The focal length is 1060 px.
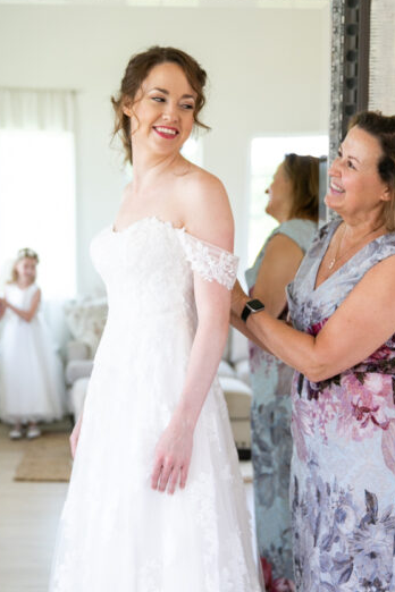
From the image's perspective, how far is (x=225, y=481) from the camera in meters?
2.27

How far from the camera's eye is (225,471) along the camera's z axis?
2.28 metres

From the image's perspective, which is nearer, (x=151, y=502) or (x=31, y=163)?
(x=151, y=502)

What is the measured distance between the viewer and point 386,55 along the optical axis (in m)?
2.89

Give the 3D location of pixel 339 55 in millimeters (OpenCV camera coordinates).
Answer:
(381, -641, 2895)

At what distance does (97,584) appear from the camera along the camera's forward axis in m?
2.20

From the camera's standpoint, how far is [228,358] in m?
2.85

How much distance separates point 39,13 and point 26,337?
0.85m

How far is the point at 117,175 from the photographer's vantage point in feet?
9.39

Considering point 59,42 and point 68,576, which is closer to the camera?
point 68,576

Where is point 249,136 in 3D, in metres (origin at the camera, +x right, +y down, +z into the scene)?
(0.14, -0.42, 2.84)

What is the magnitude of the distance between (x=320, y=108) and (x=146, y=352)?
0.98m

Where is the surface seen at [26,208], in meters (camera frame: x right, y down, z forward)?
(-0.45, -0.23, 2.87)

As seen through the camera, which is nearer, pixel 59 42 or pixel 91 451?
pixel 91 451

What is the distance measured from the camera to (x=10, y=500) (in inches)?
115

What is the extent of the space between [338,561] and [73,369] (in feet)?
3.08

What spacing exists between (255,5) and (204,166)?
442 millimetres

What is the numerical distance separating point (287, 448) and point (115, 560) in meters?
0.79

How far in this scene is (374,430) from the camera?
7.49 ft

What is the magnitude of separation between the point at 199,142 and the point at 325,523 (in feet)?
3.55

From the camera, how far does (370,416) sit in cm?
229
